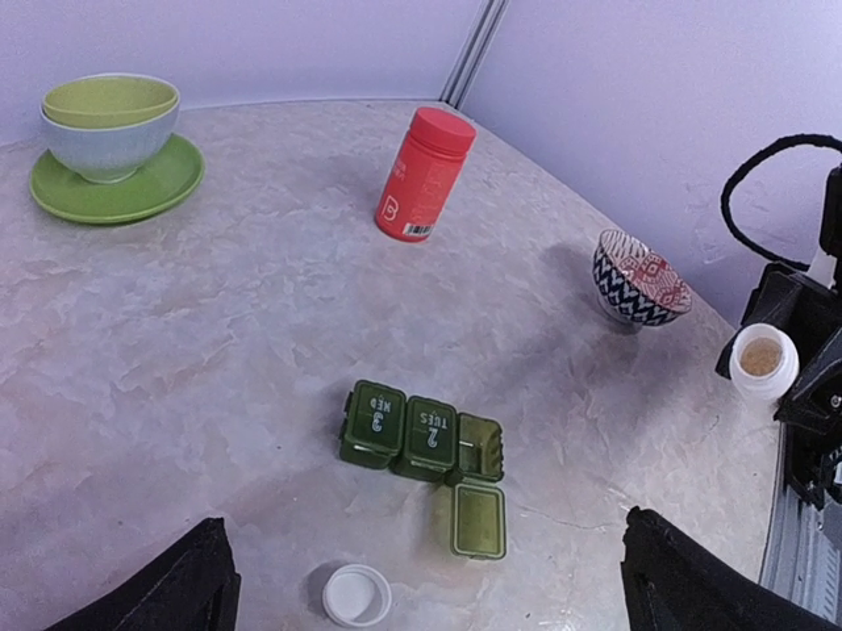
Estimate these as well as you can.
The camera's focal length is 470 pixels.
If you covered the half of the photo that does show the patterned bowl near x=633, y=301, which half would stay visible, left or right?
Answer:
Left.
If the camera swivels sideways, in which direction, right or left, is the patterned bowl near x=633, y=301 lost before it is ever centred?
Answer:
Left.
